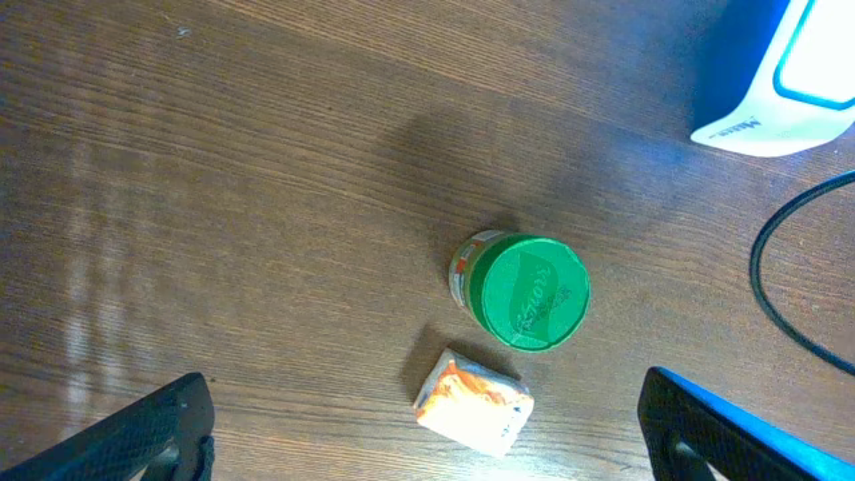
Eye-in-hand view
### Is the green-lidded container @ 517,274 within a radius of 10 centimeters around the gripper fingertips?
No

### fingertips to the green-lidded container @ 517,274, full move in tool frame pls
5.0 centimeters to the right, 5.1 centimeters down, 13.8 centimeters forward

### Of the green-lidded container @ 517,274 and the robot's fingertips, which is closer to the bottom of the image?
The robot's fingertips

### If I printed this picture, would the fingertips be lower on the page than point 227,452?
No

